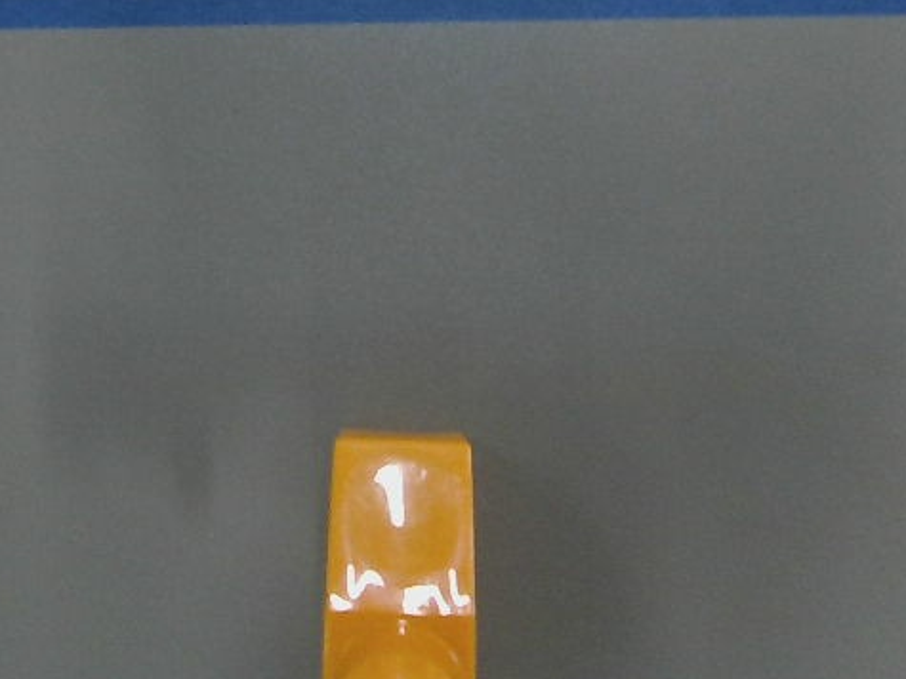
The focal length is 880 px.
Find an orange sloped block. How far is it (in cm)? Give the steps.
Pixel: (401, 567)
Edge pixels: (329, 564), (473, 564)
Apparent span = 473 - 329 = 144 px
Physical span ≈ 3.0 cm
Distance from the camera = focal length * physical span / apparent span = 880 * 3.0 / 144 = 18.3 cm
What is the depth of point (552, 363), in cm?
22.1
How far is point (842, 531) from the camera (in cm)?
21.5
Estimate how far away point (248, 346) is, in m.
0.224
